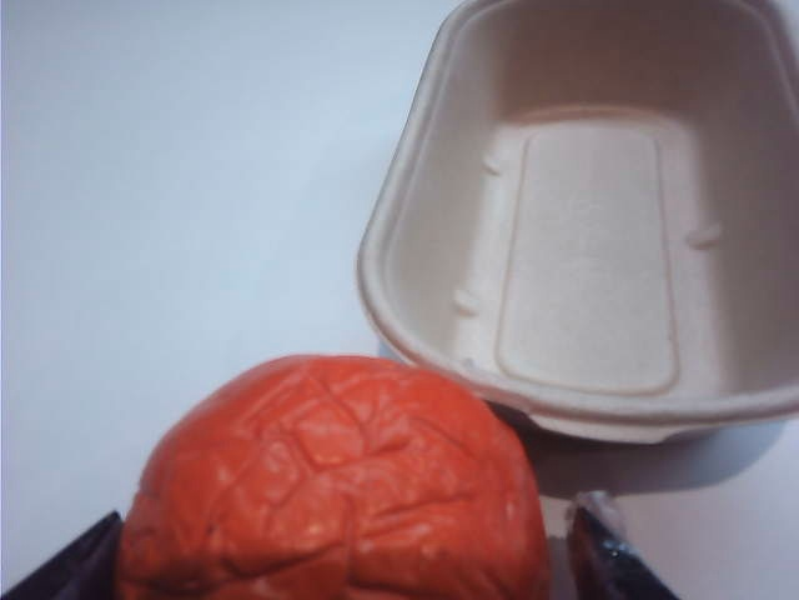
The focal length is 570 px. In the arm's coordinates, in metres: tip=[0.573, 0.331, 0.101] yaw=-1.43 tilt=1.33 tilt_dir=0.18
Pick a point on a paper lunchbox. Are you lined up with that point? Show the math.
Paper lunchbox: pixel (598, 226)
Where the gripper would land if lowered vertically: (353, 519)
Error right in the image ≈ 0.067 m
Error up in the image ≈ 0.116 m
Image right, in the arm's axes = (cos(yaw), sin(yaw)) = (cos(-1.43), sin(-1.43)) = (0.140, -0.990)
Image up, in the arm's axes = (-sin(yaw), cos(yaw)) = (0.990, 0.140)
Move = error right × image right + error up × image up = 0.067 × (0.140, -0.990) + 0.116 × (0.990, 0.140) = (0.124, -0.050) m
New position = tip + move = (0.573, 0.331) + (0.124, -0.050) = (0.697, 0.281) m
Distance to move = √(0.124² + (-0.050)²) = 0.134 m
Lined up (within 0.02 m)? 0.134 ≥ 0.02, so no
